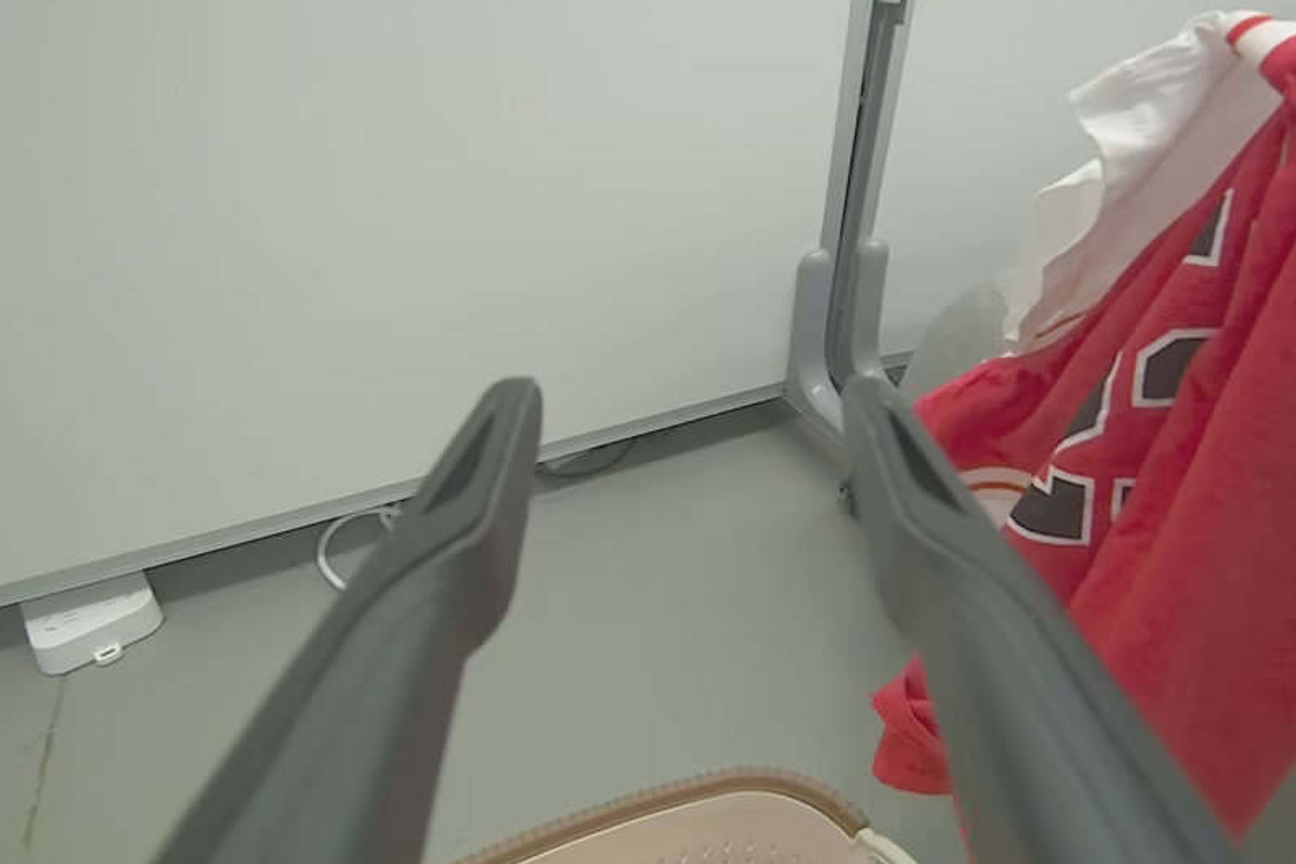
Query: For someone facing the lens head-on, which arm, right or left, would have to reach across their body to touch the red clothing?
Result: right
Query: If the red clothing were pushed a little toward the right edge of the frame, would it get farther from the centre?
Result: yes
